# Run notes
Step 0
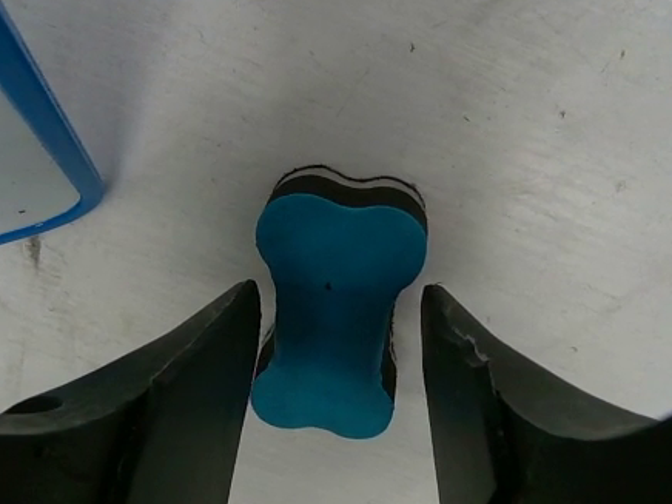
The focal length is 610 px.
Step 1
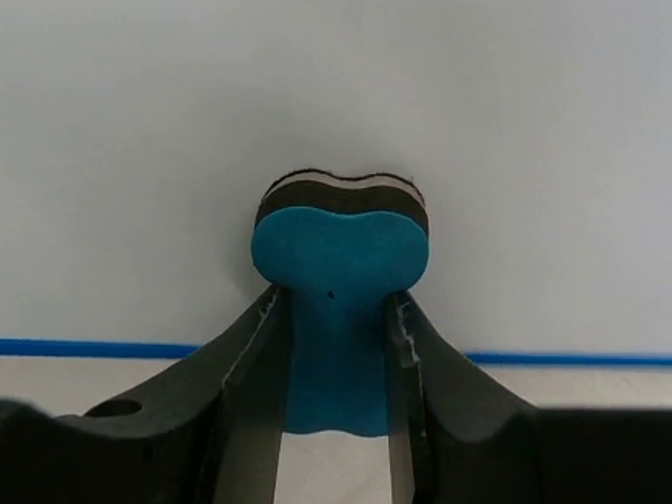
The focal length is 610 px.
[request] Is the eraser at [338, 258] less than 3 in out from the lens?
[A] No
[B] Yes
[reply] [A] No
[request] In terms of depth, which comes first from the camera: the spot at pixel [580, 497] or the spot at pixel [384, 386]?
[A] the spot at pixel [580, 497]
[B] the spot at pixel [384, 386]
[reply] [A] the spot at pixel [580, 497]
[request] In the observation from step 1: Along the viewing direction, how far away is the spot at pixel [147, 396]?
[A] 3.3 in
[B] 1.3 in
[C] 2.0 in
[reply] [A] 3.3 in
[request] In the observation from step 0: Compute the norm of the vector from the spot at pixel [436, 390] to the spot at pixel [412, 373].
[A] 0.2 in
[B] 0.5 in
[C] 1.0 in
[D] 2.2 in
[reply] [D] 2.2 in
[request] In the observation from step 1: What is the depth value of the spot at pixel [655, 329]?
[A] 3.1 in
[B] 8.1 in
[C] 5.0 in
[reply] [B] 8.1 in
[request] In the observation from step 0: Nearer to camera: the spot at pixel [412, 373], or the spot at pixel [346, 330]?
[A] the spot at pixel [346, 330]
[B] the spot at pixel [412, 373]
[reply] [A] the spot at pixel [346, 330]
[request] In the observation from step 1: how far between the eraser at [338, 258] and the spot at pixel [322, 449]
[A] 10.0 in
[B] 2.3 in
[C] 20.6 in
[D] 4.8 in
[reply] [D] 4.8 in
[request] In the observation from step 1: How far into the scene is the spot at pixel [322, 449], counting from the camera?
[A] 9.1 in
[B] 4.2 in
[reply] [A] 9.1 in
